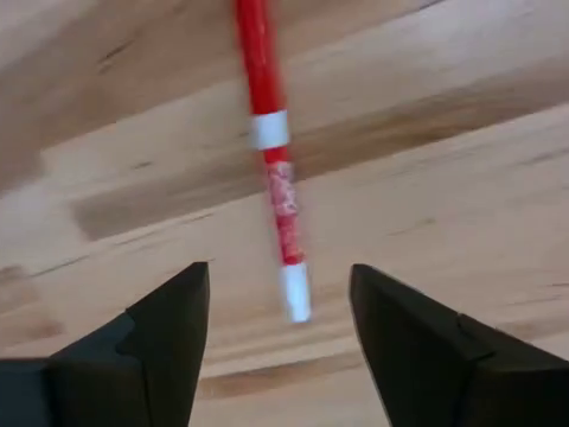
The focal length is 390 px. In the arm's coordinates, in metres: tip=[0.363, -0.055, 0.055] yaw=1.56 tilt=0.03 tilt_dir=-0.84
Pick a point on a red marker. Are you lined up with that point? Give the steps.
Red marker: pixel (255, 31)
Spot straight below the gripper: (279, 218)
Offset right in the picture: about -0.010 m
Offset up in the picture: about 0.069 m
Picture right, in the arm's axes = (cos(yaw), sin(yaw)) = (cos(1.56), sin(1.56)) = (0.011, 1.000)
Picture up, in the arm's axes = (-sin(yaw), cos(yaw)) = (-1.000, 0.011)
Move = offset right * picture right + offset up * picture up = -0.010 * (0.011, 1.000) + 0.069 * (-1.000, 0.011) = (-0.069, -0.009) m
New position = tip + move = (0.363, -0.055) + (-0.069, -0.009) = (0.294, -0.064) m
Length of the move = sqrt((-0.069)^2 + (-0.009)^2) = 0.070 m
Lined up (within 0.02 m)? 0.070 >= 0.02, so no
